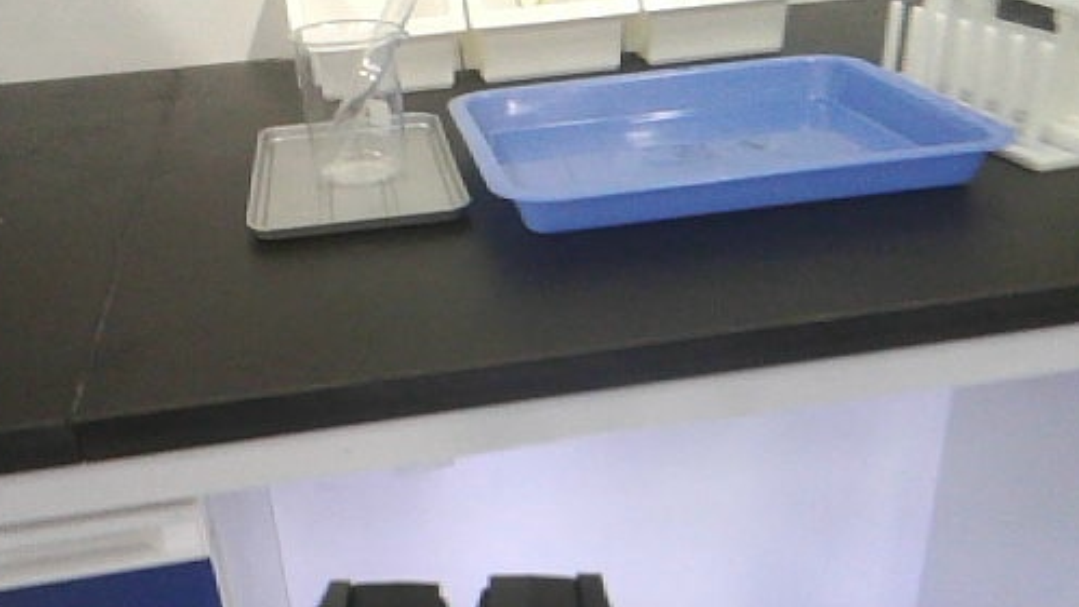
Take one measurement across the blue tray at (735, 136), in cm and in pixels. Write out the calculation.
True span ≈ 32.9 cm
Edge pixels: (478, 165), (972, 110)
Apparent span = √((972 − 478)² + (165 − 110)²) = 497 px
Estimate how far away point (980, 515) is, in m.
1.03
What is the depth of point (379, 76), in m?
0.72
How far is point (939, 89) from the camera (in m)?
0.79
